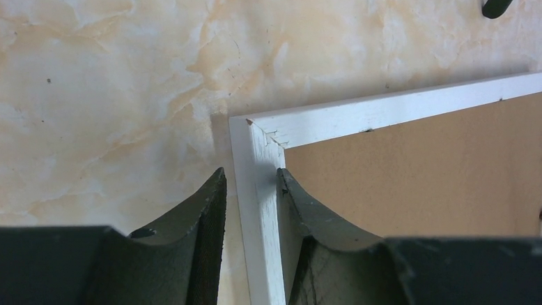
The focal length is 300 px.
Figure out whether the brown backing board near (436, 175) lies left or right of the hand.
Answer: Right.
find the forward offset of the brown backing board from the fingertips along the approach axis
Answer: About 1.6 inches.
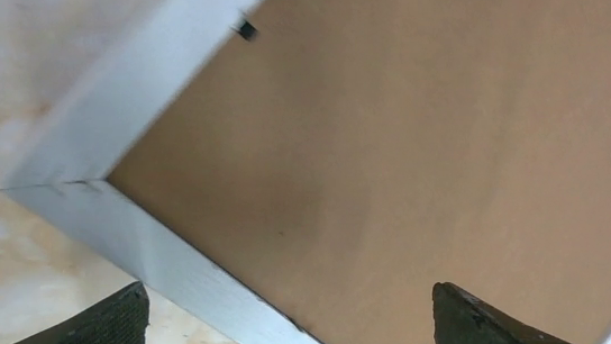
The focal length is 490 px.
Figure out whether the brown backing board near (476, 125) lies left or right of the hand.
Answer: Right.
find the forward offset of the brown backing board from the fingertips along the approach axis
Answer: About 3.3 inches.
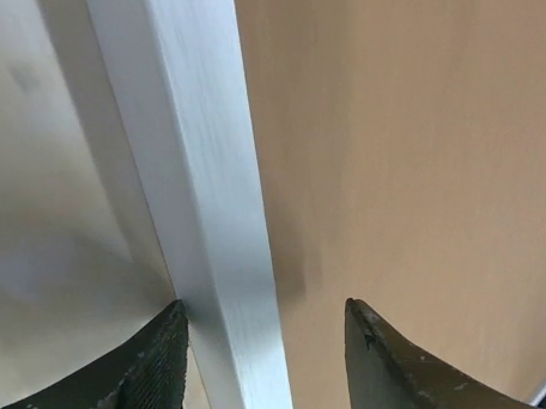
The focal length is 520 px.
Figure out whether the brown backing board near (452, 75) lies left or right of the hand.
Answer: Right.
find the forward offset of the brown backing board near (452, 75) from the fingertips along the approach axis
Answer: About 3.6 inches.
